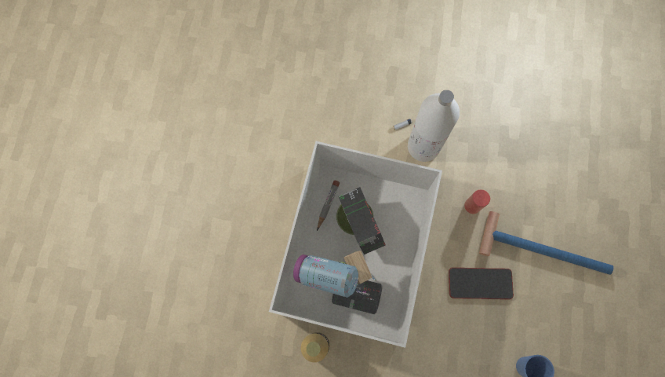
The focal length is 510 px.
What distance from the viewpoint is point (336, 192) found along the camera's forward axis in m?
1.332

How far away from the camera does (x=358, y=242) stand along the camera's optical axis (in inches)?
46.04

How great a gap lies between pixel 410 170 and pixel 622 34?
0.773 meters

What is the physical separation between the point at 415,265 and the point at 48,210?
0.961 meters

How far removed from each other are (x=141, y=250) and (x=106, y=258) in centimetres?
9.1

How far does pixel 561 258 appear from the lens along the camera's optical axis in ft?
4.131

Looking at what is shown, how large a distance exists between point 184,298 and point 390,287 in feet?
1.693

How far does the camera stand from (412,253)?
4.227 feet

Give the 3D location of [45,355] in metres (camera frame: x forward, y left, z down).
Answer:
(1.248, 0.702, 0.408)

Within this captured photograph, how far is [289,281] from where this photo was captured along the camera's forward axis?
1277 mm

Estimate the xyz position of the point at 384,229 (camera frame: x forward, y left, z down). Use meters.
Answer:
(1.305, -0.134, 0.105)

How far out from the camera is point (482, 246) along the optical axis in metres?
1.271

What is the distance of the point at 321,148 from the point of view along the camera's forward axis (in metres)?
1.220

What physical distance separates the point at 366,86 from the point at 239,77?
1.166 feet

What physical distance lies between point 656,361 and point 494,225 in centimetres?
49.1

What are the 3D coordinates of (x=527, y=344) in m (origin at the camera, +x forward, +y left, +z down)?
(1.230, -0.470, 0.376)

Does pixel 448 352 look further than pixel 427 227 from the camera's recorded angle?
Yes

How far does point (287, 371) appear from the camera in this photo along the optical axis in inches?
48.30

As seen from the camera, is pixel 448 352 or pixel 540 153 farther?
pixel 540 153

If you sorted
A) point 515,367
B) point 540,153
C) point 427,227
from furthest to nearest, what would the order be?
point 540,153, point 515,367, point 427,227

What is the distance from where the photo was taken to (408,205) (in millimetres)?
1319

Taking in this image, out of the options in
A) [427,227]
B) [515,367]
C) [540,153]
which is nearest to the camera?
[427,227]
